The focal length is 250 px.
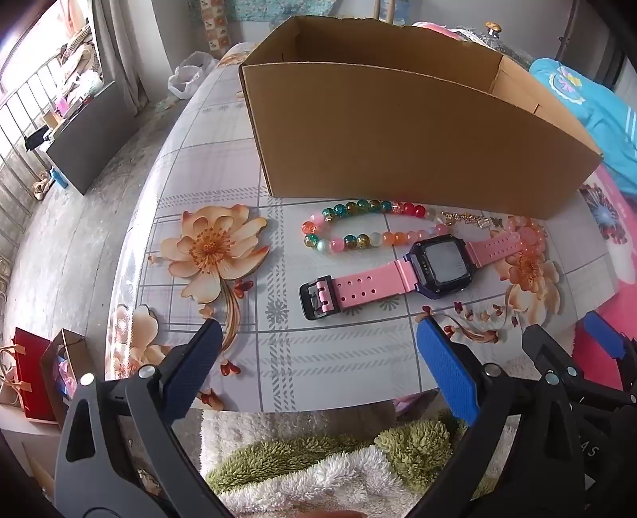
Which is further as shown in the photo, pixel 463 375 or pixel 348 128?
pixel 348 128

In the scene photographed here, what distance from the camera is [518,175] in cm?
14.0

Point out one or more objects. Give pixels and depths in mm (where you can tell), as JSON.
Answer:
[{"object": "open cardboard box", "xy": [398, 132], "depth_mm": 128}, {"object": "multicolour bead bracelet", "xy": [358, 225]}, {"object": "pink watch", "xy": [402, 275], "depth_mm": 154}]

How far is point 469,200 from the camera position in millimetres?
179

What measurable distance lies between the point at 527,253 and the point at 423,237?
0.120m

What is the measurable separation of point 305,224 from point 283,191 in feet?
0.118

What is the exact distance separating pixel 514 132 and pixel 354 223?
0.139 metres

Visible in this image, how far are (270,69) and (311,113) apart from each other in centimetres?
3.6

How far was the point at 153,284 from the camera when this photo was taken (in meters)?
0.156

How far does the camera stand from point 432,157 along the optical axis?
0.143m

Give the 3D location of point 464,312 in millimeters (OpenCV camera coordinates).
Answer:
(104, 43, 151)

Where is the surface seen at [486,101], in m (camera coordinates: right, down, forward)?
(0.093, -0.085, 0.093)

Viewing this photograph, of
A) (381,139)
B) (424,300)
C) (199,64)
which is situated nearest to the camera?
(381,139)

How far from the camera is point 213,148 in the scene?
0.742 feet

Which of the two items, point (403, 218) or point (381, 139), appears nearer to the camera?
point (381, 139)

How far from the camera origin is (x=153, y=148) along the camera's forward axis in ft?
3.177

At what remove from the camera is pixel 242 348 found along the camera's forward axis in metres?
0.141

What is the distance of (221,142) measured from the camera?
0.761ft
